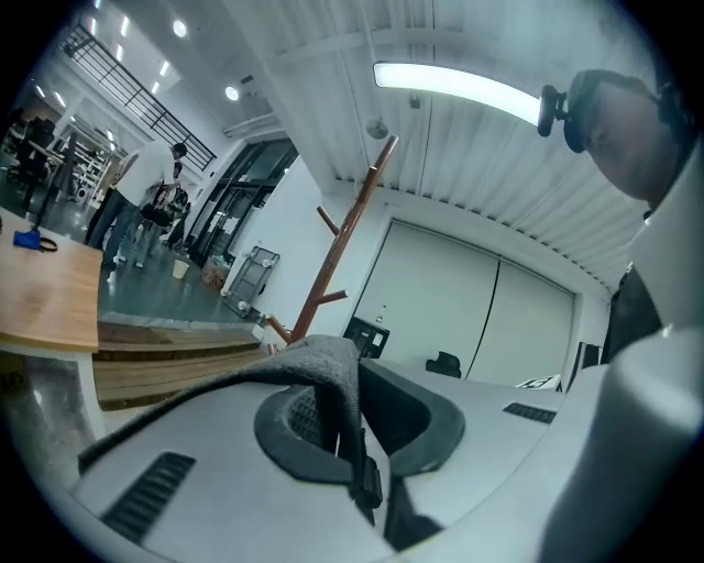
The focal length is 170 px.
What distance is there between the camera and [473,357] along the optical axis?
69.95 inches

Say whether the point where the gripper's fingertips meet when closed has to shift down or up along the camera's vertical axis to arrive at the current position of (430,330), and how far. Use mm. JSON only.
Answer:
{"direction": "down", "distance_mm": 605}

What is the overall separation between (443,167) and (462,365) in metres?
2.447

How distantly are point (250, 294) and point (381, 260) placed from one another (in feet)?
6.727

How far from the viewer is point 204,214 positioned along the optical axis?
3857 millimetres

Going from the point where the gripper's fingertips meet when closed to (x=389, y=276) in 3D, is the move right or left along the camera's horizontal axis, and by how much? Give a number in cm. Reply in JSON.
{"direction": "right", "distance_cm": 51.8}

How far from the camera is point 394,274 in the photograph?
2284 mm

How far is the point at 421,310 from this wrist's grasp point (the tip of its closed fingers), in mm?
2203

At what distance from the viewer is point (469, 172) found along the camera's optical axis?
1419mm

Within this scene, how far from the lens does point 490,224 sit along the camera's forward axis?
1.871 m

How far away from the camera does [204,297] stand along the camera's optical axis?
2038 mm

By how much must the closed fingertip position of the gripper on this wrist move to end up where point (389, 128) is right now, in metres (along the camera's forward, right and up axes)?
(1.246, 0.385, 1.644)

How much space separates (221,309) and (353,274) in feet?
6.576

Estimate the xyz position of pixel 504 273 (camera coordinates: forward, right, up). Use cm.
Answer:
(192.6, 221.7, 9.7)

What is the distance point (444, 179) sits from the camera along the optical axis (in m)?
1.704

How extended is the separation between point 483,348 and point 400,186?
2.517m

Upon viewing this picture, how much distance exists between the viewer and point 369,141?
1.630m

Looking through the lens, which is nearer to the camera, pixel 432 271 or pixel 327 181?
pixel 432 271

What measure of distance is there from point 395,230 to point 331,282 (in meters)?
1.244

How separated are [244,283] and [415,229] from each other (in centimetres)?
282.0

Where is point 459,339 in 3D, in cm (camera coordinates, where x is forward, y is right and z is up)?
(188.4, 139.5, -77.6)

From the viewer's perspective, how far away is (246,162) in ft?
13.305

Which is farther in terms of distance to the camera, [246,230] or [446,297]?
[246,230]

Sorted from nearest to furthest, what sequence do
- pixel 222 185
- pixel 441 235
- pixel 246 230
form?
pixel 441 235 < pixel 246 230 < pixel 222 185

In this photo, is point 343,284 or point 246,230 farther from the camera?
point 246,230

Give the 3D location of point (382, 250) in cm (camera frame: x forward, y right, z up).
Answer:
(240.9, 44.3, 44.1)

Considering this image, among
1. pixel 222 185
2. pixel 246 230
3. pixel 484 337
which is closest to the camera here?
pixel 484 337
